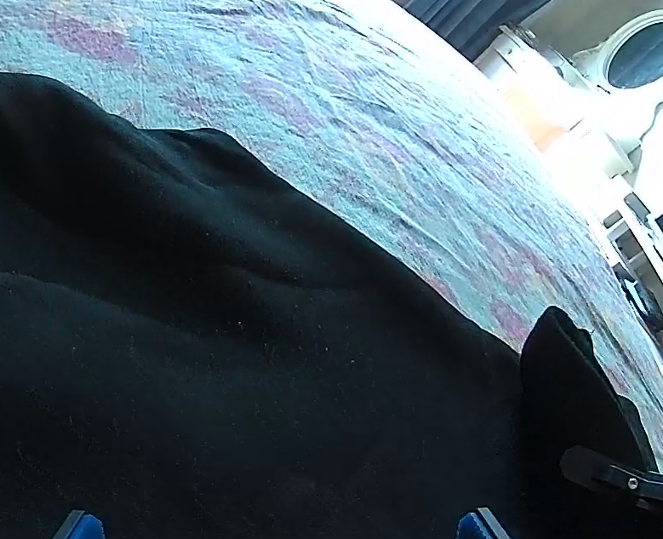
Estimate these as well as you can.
Question: Depth estimate for the surface at 578,168, please. Use centimetres. Round it.
Answer: Approx. 234 centimeters.

Question: When you look at this photo, can you tell me which of the two, the surface at 322,31 or the surface at 176,133, is positioned farther away from the camera that took it?
Answer: The surface at 322,31.

Question: Compare the surface at 204,111 with the surface at 114,451: which one is closer to the camera?
Answer: The surface at 114,451.

Question: Say the depth of the surface at 562,432. Use centimetres. Round it.
Answer: Approx. 27 centimeters.

Question: Tell me the distance from the viewpoint to the surface at 623,87. Use centimetres. Round it.
Answer: Approx. 261 centimeters.

Question: What distance is there between the surface at 204,111 and the surface at 562,432? Use centimetres. Round it.
Answer: Approx. 29 centimeters.

